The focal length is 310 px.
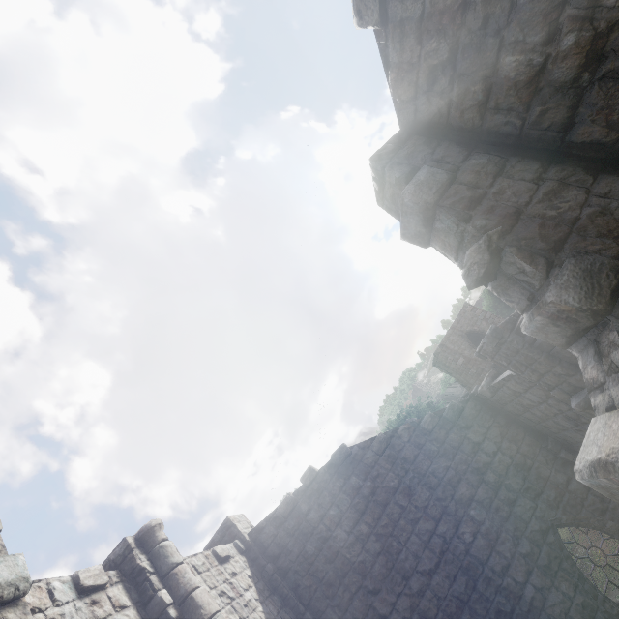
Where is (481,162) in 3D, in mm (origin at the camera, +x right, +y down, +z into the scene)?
(2277, -1944, 4105)

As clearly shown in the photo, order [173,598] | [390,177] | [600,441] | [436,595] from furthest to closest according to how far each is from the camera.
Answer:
[436,595] > [173,598] > [390,177] > [600,441]

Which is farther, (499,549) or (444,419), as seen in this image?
(444,419)

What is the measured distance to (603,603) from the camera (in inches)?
312

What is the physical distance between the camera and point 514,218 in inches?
139

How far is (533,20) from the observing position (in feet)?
10.2

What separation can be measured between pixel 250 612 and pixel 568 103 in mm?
11647

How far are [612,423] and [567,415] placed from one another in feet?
23.9

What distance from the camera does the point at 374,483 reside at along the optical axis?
10438 millimetres

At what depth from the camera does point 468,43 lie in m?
3.55

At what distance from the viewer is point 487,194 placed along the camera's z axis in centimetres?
379

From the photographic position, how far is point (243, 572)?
9.09m

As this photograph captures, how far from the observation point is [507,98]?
3715 mm

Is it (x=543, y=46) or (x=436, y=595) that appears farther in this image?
(x=436, y=595)

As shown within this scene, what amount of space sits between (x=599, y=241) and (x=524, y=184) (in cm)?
108

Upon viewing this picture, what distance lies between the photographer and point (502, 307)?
251ft

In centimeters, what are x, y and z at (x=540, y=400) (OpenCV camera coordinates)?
(635, 251, 852)

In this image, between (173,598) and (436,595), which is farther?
(436,595)

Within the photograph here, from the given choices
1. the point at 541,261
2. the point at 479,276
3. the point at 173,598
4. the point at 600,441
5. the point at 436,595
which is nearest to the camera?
the point at 600,441

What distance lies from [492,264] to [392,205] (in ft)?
6.23

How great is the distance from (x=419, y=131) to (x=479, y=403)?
9730 millimetres

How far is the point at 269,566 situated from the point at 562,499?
29.8ft

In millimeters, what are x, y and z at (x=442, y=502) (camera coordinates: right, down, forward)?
(4183, 6069, 9734)
